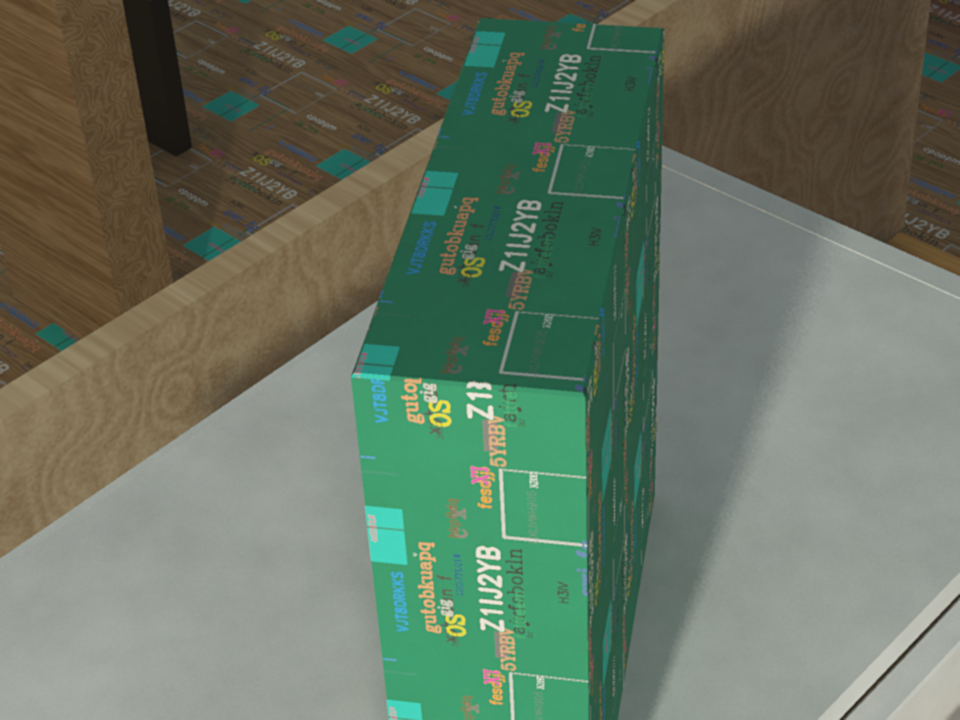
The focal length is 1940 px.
Prompt: How far away from the viewer does the box near 520,382 sit? (Unit: inches) Number only.
Response: 18.0

Prompt: Say whether the spot at pixel 449,57 is located less than 50 inches from the camera that shot this. (Y/N)
Response: N.

Prompt: What's the range from the camera to the spot at pixel 363,571? (Unit: inches) Number only.
Response: 26.8

Prompt: Compute the depth of the spot at pixel 761,595 in camera coordinates. (Unit: inches) Number only.
Response: 26.1

Prompt: Between the spot at pixel 367,214 and the spot at pixel 593,571, which is further from where the shot was taken?
Response: spot at pixel 367,214

Prompt: What's the z-distance of the spot at pixel 427,286 from the camera? (Unit: inches) Number only.
Response: 19.2

Prompt: Guess how far the spot at pixel 487,69 is from the lens. (Unit: inches) Number only.
Response: 22.2

